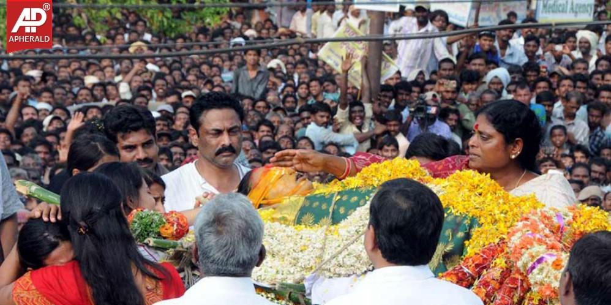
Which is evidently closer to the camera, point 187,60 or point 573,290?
point 573,290

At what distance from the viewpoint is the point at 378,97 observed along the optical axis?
12.5 meters

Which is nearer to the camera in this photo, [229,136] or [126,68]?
[229,136]

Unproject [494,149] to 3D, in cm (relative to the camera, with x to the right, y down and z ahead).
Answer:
(102, -1, 520)

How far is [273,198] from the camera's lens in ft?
18.5

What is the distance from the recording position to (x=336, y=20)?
1811cm

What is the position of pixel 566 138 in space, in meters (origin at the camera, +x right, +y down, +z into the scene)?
(3.30, -0.18, 12.16)

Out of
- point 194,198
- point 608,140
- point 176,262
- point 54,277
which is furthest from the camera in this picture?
point 608,140

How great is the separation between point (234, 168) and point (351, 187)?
117 centimetres

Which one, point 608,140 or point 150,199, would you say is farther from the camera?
point 608,140

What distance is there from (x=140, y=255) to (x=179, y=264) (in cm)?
92

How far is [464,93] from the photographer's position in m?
12.9

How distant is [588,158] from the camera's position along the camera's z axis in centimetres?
1163

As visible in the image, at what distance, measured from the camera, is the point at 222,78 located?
15922mm

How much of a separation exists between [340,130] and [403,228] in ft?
29.3

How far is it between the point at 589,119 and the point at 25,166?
7127mm

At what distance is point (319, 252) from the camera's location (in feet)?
16.3

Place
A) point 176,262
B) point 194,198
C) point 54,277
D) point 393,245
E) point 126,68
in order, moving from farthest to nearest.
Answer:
point 126,68 → point 194,198 → point 176,262 → point 54,277 → point 393,245

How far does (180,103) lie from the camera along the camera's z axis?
13047 mm

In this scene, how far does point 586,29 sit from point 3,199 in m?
12.7

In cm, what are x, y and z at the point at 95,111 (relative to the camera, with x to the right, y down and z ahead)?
(-262, -51, 1198)

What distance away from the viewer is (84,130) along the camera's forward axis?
6953mm

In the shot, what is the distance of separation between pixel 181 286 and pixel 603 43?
13.6 meters
